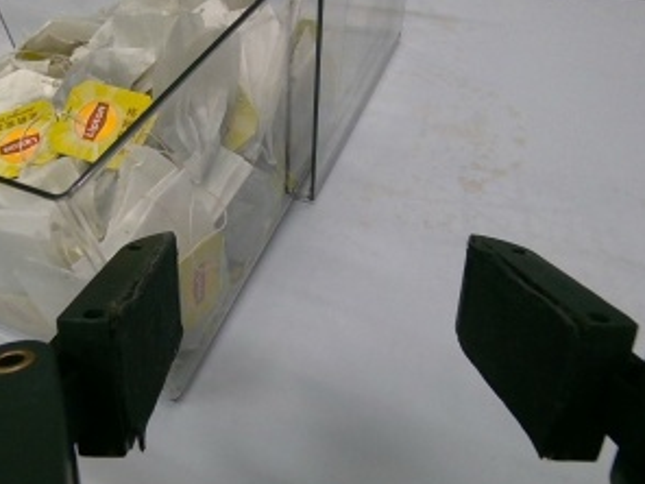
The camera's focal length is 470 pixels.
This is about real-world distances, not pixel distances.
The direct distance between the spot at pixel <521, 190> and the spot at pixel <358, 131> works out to 8.9 cm.
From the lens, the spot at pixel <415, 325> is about 18.2 cm away.
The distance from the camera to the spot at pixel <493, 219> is 22.2 cm.
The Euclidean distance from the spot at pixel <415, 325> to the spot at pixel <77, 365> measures 13.6 cm.
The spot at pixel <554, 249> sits 21.1 cm from the camera.
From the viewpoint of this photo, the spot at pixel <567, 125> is 27.6 cm away.
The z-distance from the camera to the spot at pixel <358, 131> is 26.5 cm.
